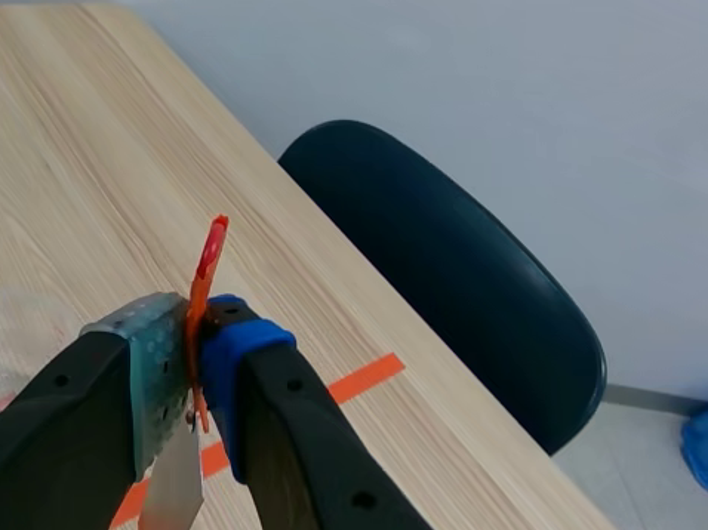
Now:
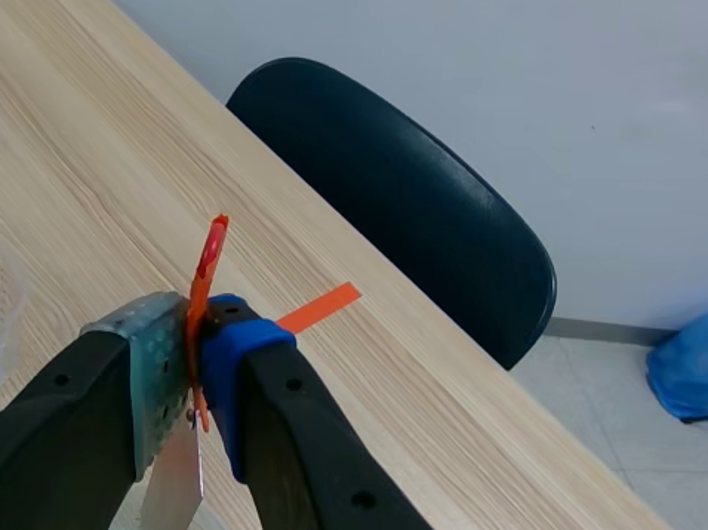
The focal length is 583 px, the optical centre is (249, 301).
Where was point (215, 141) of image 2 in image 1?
[267, 198]
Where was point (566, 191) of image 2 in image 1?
[608, 257]
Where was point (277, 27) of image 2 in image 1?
[330, 82]
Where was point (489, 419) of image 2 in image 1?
[531, 508]
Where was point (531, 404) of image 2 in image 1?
[574, 494]
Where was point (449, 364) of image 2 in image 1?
[492, 446]
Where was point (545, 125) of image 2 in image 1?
[591, 191]
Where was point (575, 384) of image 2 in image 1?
[605, 450]
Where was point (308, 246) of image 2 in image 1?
[354, 313]
